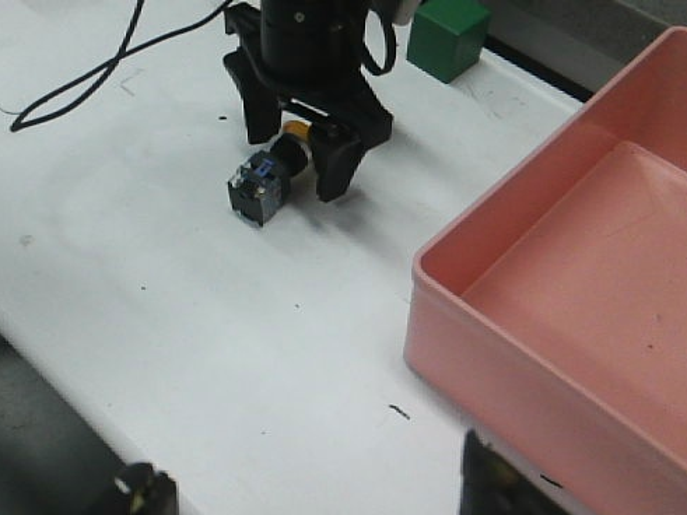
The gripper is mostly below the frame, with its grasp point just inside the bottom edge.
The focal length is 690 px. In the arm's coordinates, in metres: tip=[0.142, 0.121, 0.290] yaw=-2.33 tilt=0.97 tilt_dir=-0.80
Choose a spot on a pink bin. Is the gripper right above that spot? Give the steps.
Pink bin: at (582, 301)
Going straight down, the gripper lands: below the image
Gap right in the image ≈ 0.205 m
Gap up in the image ≈ 0.244 m
Image right, in the arm's axes = (cos(yaw), sin(yaw)) = (cos(-2.33), sin(-2.33)) = (-0.688, -0.725)
Image up, in the arm's axes = (-sin(yaw), cos(yaw)) = (0.725, -0.688)
Move = gap right × image right + gap up × image up = 0.205 × (-0.688, -0.725) + 0.244 × (0.725, -0.688) = (0.036, -0.316) m
Goal = tip + move = (0.142, 0.121) + (0.036, -0.316) = (0.178, -0.195) m
Length of the move = √(0.036² + (-0.316)²) = 0.318 m
Lined up (within 0.02 m)? 0.318 ≥ 0.02, so no
